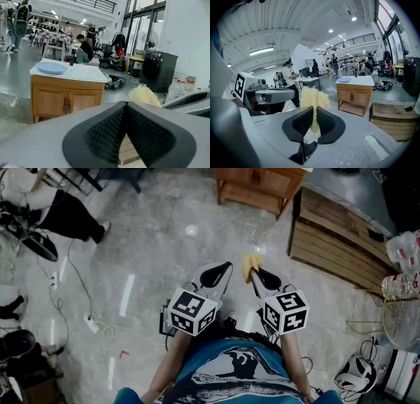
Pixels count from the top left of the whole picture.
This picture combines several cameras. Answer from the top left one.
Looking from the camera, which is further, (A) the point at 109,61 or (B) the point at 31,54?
(A) the point at 109,61

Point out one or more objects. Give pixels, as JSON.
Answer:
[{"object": "plate", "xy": [52, 68]}, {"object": "sponge", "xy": [144, 95]}]

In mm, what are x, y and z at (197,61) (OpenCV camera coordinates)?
(1884, -354, 1764)

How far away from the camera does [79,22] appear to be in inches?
226.21

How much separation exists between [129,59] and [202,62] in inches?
75.75

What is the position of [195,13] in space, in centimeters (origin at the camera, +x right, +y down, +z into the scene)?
(200.0, -146.0, 158.6)

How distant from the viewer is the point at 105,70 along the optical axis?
9.993ft

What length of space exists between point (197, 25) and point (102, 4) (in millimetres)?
5428

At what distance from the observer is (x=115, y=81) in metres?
1.925

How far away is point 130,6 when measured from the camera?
4.733 metres

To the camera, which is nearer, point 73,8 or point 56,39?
point 56,39

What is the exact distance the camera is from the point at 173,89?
1629 millimetres

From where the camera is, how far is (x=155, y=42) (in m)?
3.055

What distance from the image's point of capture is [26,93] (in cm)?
130.5

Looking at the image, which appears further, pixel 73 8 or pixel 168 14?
pixel 73 8

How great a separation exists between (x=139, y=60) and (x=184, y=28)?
1441 millimetres

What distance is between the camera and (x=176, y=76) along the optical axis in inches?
90.19

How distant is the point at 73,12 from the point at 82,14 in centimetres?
50.4
